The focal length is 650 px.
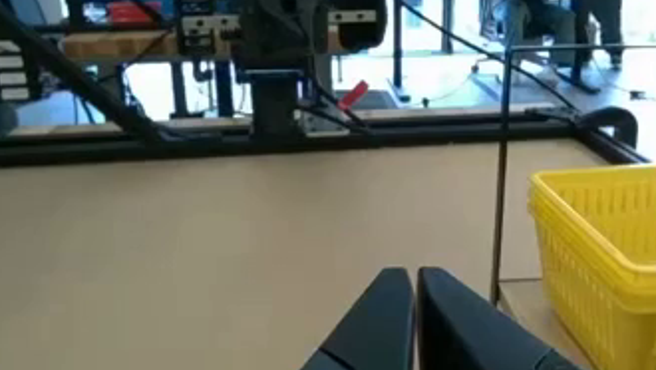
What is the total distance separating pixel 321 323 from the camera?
40.0cm

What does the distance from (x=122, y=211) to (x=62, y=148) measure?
17.9 cm

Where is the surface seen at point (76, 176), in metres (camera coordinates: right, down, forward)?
(-0.236, -0.008, 0.625)

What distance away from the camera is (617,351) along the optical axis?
0.879 feet

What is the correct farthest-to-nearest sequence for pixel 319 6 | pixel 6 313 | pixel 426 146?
pixel 426 146, pixel 319 6, pixel 6 313

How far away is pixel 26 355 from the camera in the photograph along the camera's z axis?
0.378 m

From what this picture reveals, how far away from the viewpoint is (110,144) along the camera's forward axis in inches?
27.27

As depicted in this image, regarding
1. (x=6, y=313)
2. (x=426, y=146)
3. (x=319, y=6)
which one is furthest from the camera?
(x=426, y=146)

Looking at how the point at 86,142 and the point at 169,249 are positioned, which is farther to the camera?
the point at 86,142

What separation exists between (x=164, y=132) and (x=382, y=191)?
265 millimetres

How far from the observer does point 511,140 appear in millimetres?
726

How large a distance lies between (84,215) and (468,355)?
0.521 meters

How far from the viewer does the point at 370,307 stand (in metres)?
0.087

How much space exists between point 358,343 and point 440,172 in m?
0.556

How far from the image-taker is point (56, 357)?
375 millimetres

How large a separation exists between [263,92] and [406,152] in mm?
165

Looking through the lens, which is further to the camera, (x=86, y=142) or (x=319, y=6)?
(x=86, y=142)

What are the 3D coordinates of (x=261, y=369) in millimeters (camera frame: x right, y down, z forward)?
(-37, 103, 361)

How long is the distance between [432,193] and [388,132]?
0.161m

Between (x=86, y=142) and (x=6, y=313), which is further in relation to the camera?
(x=86, y=142)

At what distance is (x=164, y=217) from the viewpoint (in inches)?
21.27

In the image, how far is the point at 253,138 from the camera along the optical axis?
0.703 metres

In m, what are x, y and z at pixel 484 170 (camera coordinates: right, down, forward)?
(0.153, -0.014, 0.625)
